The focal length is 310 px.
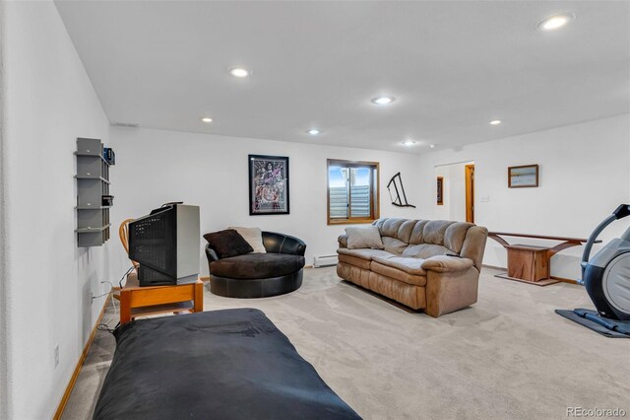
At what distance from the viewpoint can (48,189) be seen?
66.3 inches

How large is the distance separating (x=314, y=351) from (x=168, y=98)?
9.55 ft

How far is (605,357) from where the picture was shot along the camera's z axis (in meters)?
2.44

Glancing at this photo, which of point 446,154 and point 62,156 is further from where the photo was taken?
point 446,154

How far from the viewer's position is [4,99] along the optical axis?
3.84 feet

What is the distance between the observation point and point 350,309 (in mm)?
3621

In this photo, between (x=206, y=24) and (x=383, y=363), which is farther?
(x=383, y=363)

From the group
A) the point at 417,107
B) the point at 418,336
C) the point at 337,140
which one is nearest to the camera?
the point at 418,336

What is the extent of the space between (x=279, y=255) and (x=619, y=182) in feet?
15.5

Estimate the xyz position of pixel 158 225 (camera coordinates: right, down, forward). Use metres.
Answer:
(-1.16, 0.11, 2.31)

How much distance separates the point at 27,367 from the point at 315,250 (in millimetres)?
4838

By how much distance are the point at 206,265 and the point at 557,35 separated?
495 centimetres

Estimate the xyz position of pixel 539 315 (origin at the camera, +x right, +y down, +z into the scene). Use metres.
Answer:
(2.40, 1.13, 3.33)

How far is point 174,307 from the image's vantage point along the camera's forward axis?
2428 millimetres

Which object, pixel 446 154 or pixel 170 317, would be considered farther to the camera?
pixel 446 154

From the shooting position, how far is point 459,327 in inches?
120

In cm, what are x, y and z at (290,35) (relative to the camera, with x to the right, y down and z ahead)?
(-16, -117, 210)

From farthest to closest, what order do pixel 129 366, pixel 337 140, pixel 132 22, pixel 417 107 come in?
pixel 337 140
pixel 417 107
pixel 132 22
pixel 129 366

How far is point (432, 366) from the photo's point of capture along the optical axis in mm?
2340

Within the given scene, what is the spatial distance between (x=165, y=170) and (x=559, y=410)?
5.02 m

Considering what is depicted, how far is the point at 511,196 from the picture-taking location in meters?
5.47

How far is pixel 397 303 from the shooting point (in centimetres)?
380

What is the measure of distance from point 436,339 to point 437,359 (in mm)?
370
